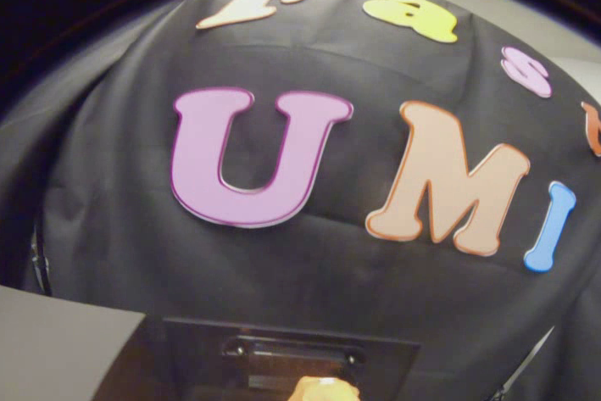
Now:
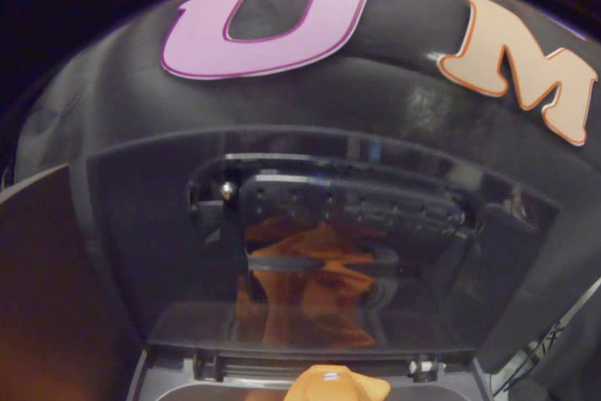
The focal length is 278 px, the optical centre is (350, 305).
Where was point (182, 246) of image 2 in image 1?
[217, 366]
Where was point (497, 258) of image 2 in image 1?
[380, 371]
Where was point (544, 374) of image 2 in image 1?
out of view
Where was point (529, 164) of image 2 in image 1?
[439, 281]
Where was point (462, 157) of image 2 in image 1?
[382, 291]
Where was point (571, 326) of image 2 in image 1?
[514, 389]
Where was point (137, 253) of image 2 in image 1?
[190, 365]
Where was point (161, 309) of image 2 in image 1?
[198, 392]
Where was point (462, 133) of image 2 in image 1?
[384, 272]
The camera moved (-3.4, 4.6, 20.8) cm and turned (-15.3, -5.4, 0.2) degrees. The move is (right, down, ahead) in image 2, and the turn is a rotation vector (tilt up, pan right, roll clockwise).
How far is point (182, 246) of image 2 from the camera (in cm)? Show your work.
In image 1: (217, 366)
Lens distortion: too large to triangulate
Estimated depth ≈ 15.6 cm
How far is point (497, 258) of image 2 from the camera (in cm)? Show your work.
In image 1: (380, 371)
Lens distortion: too large to triangulate
Estimated depth ≈ 19.5 cm
